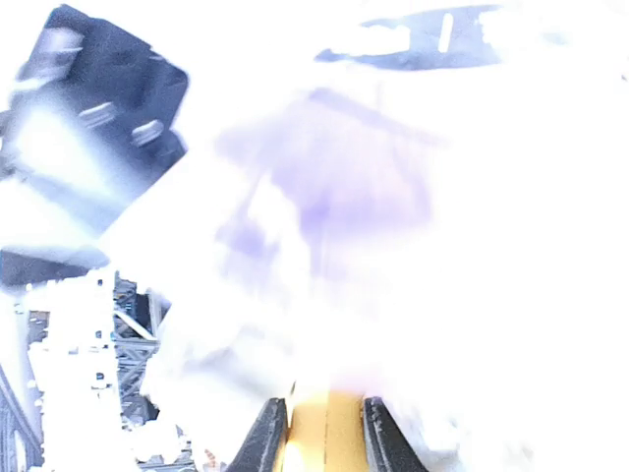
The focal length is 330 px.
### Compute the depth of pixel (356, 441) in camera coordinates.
Around 2.9 in.

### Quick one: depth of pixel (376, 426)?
Around 2.9 in.

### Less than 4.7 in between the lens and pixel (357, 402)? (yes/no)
Yes.

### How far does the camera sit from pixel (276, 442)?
Around 2.7 in.

